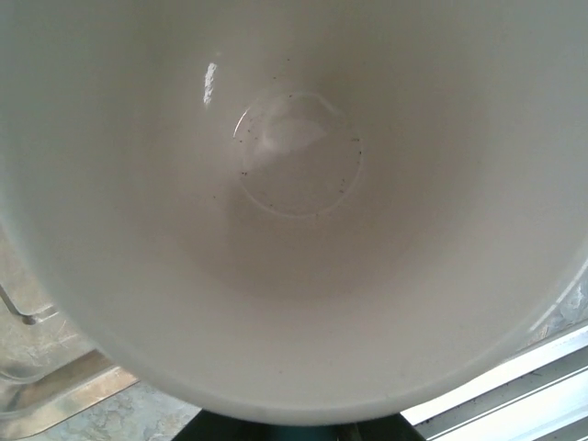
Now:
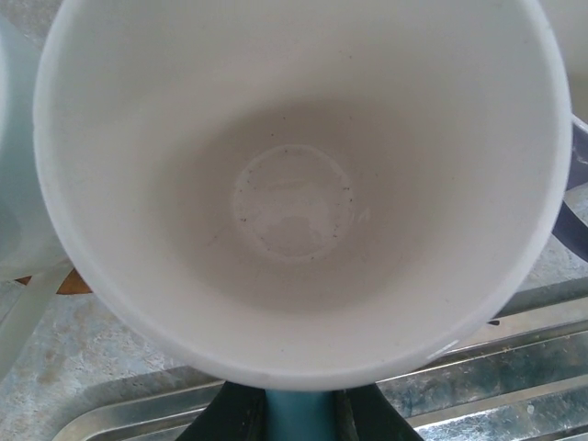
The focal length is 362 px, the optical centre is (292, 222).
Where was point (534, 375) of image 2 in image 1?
out of view
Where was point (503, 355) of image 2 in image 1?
out of view
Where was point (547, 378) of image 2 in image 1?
out of view
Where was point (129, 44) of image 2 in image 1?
out of view
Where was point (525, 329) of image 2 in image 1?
out of view
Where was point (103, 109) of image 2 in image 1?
out of view
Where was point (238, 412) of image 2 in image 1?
on the gripper
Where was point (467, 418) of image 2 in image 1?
out of view
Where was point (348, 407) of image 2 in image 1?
on the gripper
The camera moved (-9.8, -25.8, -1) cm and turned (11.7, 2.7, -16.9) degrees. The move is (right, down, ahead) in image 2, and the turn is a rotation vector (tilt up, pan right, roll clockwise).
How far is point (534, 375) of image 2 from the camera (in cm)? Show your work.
Same point in image 1: out of view, so can't triangulate
Depth ≈ 18.4 cm
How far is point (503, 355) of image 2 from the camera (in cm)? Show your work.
Same point in image 1: out of view, so can't triangulate
Depth ≈ 18.4 cm
